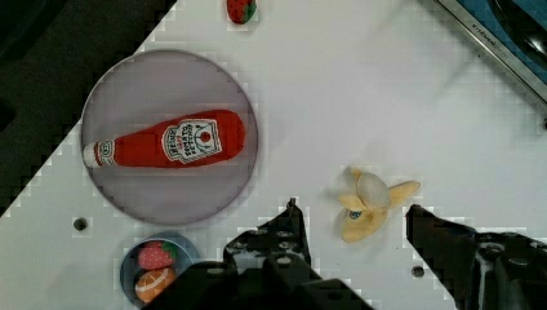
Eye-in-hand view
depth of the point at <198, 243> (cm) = 57.3
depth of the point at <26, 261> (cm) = 57.5
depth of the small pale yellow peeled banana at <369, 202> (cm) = 55.9
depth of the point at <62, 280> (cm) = 57.7
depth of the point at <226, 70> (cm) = 57.1
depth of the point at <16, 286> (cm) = 57.5
